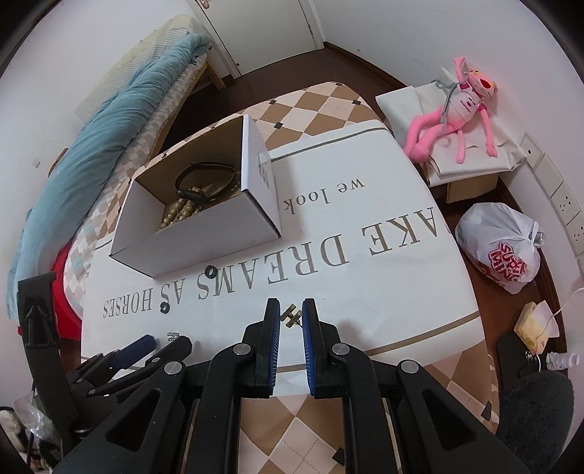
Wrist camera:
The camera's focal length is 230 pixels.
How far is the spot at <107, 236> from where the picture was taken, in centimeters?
34.8 cm.
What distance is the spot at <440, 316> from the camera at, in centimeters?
13.6 cm.
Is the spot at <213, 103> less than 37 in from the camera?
No.
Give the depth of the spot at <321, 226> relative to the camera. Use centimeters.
20.0 cm.
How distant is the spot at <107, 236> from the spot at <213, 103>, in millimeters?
1665 mm.
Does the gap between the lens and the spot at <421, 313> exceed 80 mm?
Yes.
